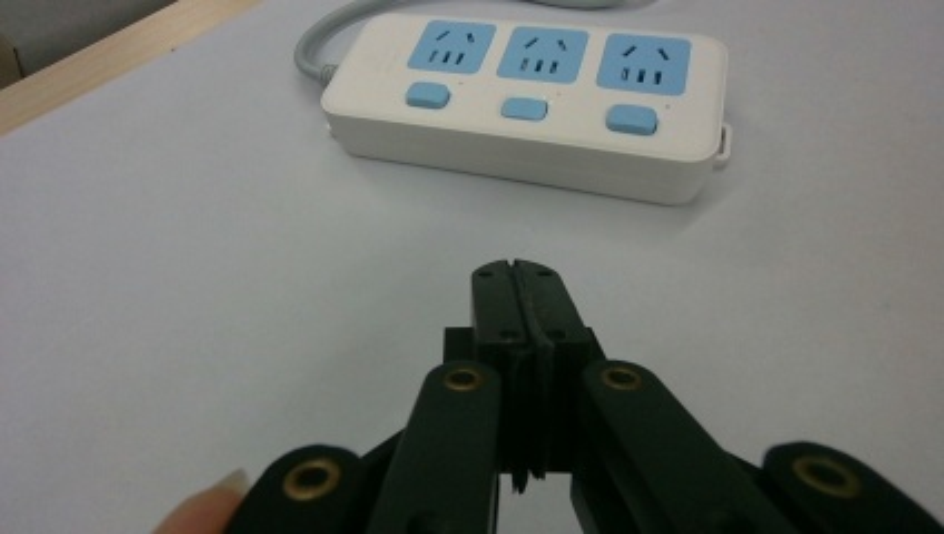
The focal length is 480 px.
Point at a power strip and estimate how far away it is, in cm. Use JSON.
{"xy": [535, 94], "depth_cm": 19.8}
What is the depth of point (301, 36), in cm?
27.4
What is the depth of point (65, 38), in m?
1.548
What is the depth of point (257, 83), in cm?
27.5
